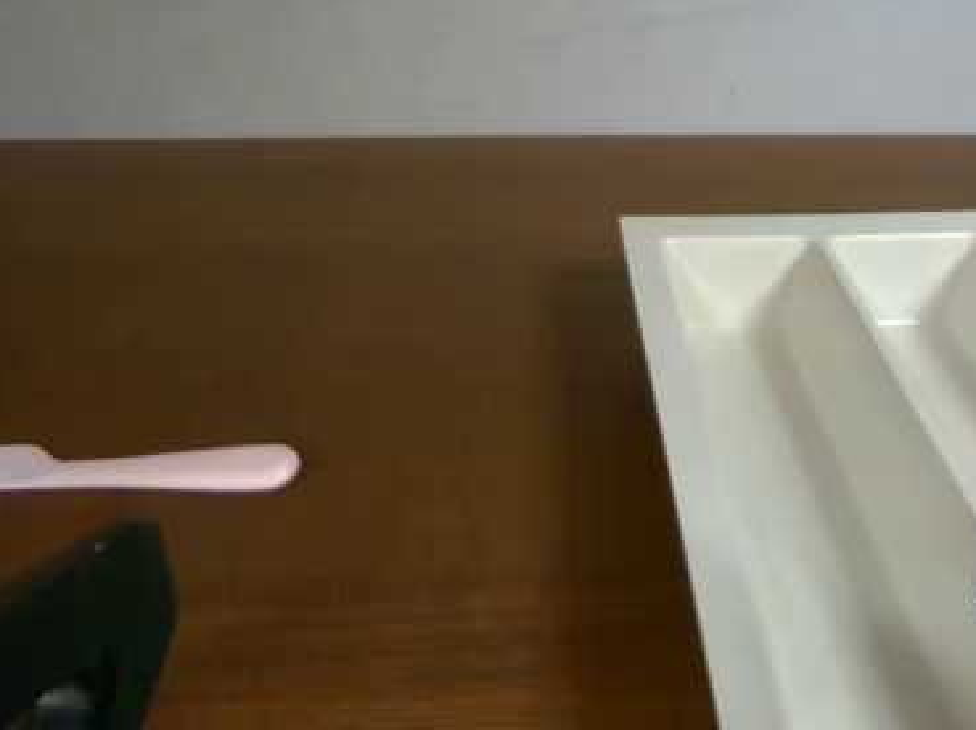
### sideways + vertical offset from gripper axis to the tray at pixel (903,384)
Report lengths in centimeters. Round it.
Right by 12 centimeters / down by 11 centimeters.

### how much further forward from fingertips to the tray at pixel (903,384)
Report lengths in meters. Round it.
0.19 meters.

